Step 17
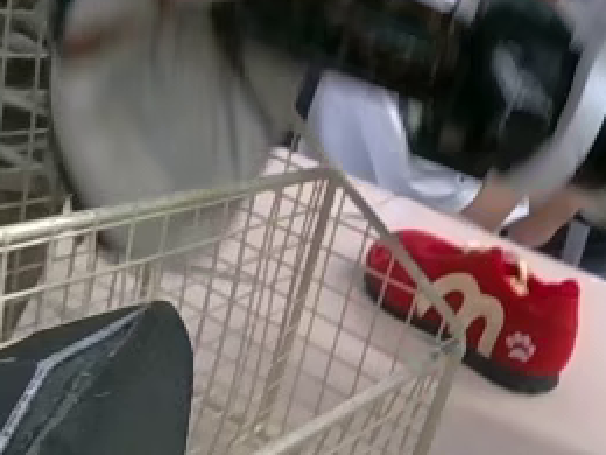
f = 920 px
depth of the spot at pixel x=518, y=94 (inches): 10.4
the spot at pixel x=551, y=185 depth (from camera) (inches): 10.9
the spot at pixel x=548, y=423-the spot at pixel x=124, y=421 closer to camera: spot at pixel x=124, y=421
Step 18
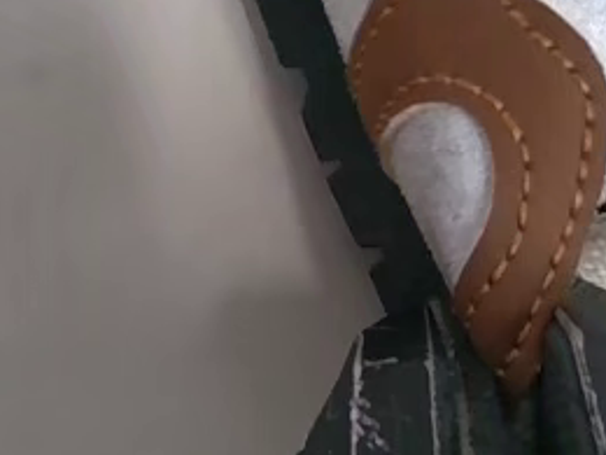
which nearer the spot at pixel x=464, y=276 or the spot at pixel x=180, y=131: spot at pixel x=464, y=276
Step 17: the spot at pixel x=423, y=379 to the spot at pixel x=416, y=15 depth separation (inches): 1.8
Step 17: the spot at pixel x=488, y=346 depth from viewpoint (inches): 20.1
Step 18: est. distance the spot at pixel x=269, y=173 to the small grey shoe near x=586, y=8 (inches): 1.8
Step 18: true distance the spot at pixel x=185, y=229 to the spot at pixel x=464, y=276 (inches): 1.6
